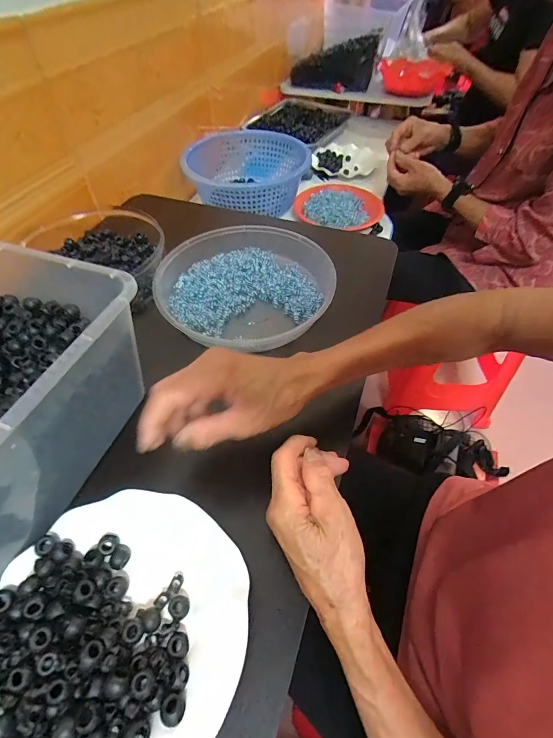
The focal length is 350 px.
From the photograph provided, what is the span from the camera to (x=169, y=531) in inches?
11.64

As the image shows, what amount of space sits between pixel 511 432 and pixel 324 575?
1.237 metres

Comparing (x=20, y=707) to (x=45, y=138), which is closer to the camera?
(x=20, y=707)

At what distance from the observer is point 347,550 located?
0.789 feet

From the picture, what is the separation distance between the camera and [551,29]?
0.505 metres

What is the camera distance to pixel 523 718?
0.687ft

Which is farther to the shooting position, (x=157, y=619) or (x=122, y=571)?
(x=122, y=571)

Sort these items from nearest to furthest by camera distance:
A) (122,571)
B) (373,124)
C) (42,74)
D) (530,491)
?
(122,571), (530,491), (42,74), (373,124)

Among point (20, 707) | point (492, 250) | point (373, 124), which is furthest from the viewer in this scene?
point (373, 124)

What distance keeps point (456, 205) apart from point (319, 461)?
2.234 feet

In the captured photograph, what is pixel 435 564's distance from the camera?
15.09 inches

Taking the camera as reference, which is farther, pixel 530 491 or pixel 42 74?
pixel 42 74

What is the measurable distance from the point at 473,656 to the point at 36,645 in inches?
12.51

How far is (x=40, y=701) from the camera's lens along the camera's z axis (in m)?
0.220

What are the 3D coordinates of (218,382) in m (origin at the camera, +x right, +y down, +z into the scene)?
(-0.043, 0.010, 0.256)

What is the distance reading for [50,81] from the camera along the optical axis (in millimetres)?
472

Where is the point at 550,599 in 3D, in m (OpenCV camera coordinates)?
(0.172, 0.145, 0.222)

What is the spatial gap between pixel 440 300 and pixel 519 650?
0.272m

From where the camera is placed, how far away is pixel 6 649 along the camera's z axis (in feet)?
0.750

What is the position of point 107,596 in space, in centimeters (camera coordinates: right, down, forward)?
(-12.8, 17.2, 26.7)

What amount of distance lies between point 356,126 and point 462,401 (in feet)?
2.993

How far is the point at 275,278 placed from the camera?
49.7 cm

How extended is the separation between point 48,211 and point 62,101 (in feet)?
0.501
